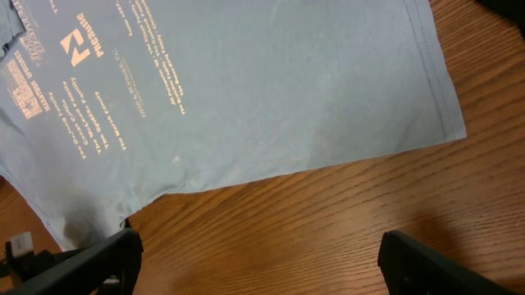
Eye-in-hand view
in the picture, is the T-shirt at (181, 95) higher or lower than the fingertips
higher

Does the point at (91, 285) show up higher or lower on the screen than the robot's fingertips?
lower

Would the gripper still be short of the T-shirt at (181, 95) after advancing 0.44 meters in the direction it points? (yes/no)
no

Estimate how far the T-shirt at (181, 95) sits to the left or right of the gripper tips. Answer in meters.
left: 0.094 meters

